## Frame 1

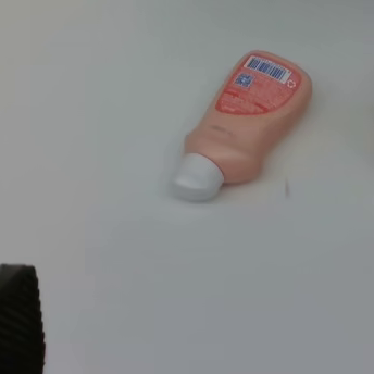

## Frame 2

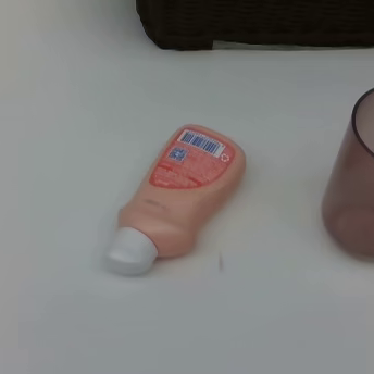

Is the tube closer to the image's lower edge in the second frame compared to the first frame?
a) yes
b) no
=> a
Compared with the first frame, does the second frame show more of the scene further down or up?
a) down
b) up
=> b
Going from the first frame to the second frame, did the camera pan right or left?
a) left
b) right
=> b
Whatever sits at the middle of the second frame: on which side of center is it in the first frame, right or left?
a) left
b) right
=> b
